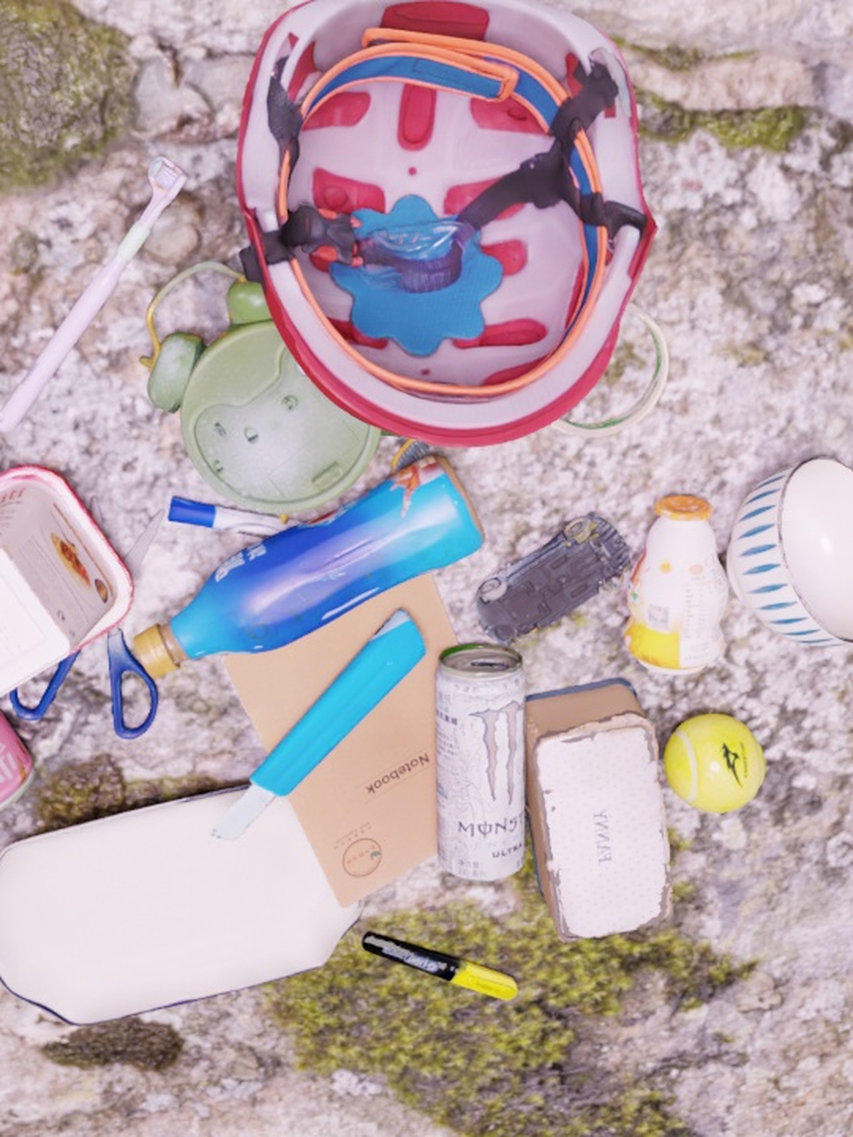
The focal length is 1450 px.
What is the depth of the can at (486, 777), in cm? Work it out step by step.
Edge pixels: (480, 643), (480, 880)
Actual size ~ 15.4 cm
Apparent size = 880 - 643 = 237 px
Distance from the camera = focal length * actual size / apparent size = 1450 * 15.4 / 237 = 94.2 cm
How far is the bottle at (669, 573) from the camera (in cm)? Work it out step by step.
Edge pixels: (689, 494), (669, 674)
Actual size ~ 11.4 cm
Apparent size = sqrt((689 - 669)**2 + (674 - 494)**2) = 181 px
Distance from the camera = focal length * actual size / apparent size = 1450 * 11.4 / 181 = 91.3 cm
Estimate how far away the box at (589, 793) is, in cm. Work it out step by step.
Edge pixels: (579, 685), (610, 935)
Actual size ~ 17.1 cm
Apparent size = sqrt((610 - 579)**2 + (935 - 685)**2) = 252 px
Distance from the camera = focal length * actual size / apparent size = 1450 * 17.1 / 252 = 98.4 cm
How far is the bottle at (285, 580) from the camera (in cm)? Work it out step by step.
Edge pixels: (136, 658), (466, 494)
Actual size ~ 22.2 cm
Apparent size = sqrt((466 - 136)**2 + (658 - 494)**2) = 369 px
Distance from the camera = focal length * actual size / apparent size = 1450 * 22.2 / 369 = 87.2 cm
